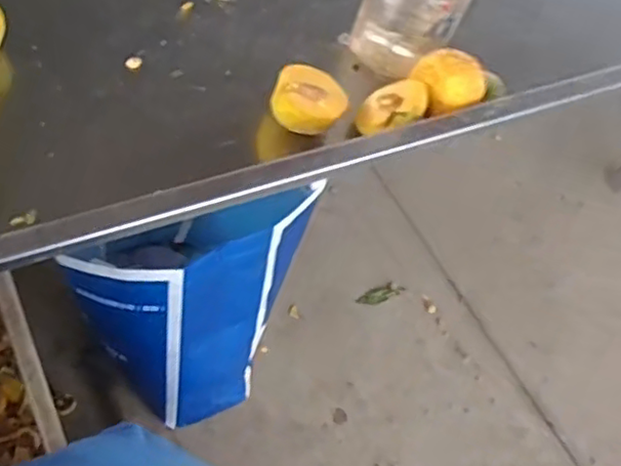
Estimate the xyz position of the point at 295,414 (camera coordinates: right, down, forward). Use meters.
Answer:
(-0.024, 0.253, 0.869)

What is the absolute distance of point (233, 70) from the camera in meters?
0.643

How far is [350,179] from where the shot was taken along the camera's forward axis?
42.65 inches

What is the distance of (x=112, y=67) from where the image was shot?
606 mm

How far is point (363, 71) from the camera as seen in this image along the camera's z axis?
2.281 feet

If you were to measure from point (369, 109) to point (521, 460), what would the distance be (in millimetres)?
563

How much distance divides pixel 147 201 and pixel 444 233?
69.7 cm

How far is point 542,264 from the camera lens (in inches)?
44.43

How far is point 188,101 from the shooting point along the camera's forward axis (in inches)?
24.17

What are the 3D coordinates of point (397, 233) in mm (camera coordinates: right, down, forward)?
(125, 9, 1070)

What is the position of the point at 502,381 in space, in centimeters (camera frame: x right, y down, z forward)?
(27.1, 22.5, 98.5)

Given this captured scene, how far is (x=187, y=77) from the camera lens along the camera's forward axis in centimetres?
62.5

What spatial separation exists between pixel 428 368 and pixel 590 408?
0.241 meters

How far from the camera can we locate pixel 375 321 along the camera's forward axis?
3.214ft

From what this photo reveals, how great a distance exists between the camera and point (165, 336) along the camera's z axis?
0.649 metres

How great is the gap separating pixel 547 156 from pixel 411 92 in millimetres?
643
